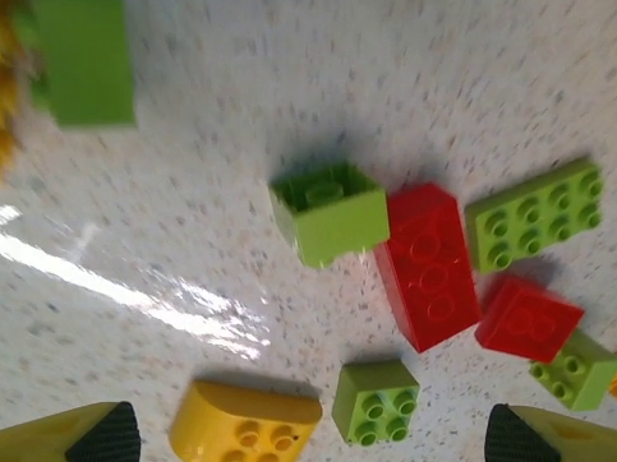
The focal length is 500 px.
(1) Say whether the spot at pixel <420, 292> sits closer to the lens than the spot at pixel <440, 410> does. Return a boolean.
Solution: True
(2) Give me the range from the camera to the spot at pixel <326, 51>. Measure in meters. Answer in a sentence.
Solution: The z-distance from the camera to the spot at pixel <326, 51> is 0.168 m.
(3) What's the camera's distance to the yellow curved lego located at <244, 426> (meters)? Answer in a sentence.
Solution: The estimated depth of the yellow curved lego located at <244, 426> from the camera is 0.200 m.
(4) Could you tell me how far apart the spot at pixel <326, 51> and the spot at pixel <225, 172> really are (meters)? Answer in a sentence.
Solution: The distance of the spot at pixel <326, 51> from the spot at pixel <225, 172> is about 0.053 m.
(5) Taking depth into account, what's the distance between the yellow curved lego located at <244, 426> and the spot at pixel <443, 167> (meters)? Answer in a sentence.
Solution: The actual distance between the yellow curved lego located at <244, 426> and the spot at pixel <443, 167> is close to 0.133 m.
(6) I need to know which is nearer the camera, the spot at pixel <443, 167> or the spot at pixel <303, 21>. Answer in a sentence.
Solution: From the camera's viewpoint, the closer of the spot at pixel <443, 167> and the spot at pixel <303, 21> is the spot at pixel <303, 21>.
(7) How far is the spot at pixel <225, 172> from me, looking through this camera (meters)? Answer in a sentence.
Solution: The estimated depth of the spot at pixel <225, 172> from the camera is 0.174 m.
